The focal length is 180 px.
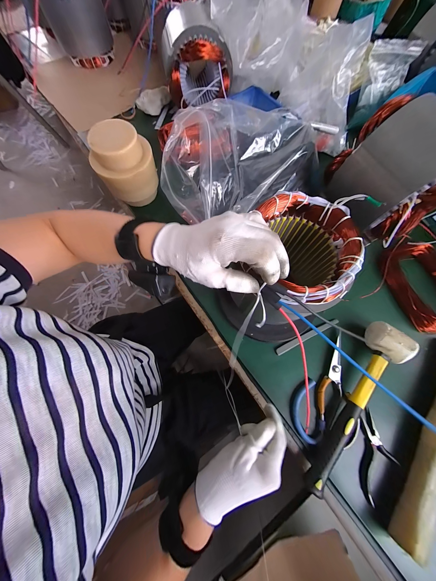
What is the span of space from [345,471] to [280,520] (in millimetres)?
269

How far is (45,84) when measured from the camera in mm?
609

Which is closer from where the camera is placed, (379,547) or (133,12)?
(379,547)

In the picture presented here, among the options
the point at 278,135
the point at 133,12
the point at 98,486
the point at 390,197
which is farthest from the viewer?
the point at 133,12

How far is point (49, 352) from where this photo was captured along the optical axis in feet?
0.644

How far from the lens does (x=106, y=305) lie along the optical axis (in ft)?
3.825

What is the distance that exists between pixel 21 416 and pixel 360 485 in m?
0.450

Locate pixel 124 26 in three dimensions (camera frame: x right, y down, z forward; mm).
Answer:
(-327, -927, 648)

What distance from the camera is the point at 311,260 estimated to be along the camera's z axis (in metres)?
0.261

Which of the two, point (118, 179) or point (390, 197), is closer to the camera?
point (390, 197)

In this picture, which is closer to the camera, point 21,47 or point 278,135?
point 278,135

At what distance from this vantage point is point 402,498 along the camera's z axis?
26.5 cm

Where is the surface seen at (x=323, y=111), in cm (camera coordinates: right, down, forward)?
(24.7, -41.9, 43.1)

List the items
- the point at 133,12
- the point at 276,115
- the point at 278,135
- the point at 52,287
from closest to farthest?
the point at 278,135 < the point at 276,115 < the point at 133,12 < the point at 52,287

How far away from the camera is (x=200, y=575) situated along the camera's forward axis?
421 millimetres

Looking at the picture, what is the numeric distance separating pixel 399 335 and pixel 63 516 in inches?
18.05

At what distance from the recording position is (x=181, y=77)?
439mm

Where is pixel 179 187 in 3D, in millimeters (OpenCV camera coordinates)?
(-82, -217, 388)

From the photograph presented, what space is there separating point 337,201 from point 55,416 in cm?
38.0

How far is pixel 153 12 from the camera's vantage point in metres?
0.467

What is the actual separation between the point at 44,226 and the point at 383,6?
123.8 centimetres

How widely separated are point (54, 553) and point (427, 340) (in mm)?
570

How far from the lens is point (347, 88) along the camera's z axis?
1.214ft
